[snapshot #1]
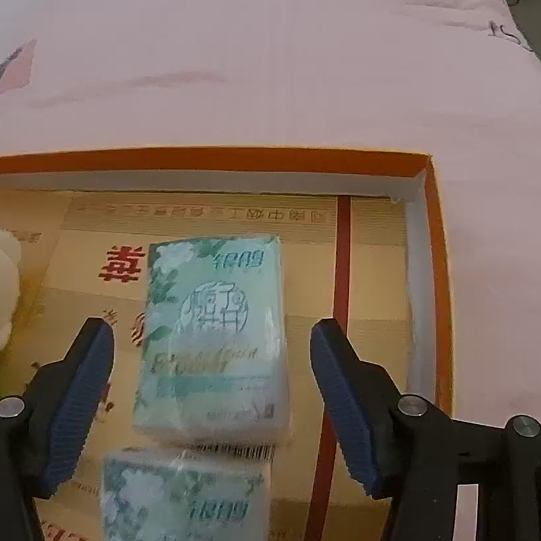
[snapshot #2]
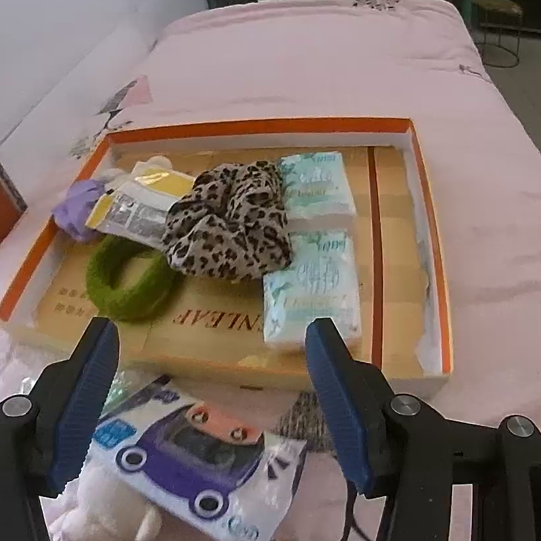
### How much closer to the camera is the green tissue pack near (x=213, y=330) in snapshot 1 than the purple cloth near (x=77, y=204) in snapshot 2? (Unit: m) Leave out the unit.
0.18

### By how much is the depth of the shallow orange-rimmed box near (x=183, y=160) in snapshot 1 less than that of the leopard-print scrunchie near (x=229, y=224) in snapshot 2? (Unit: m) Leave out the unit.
0.05

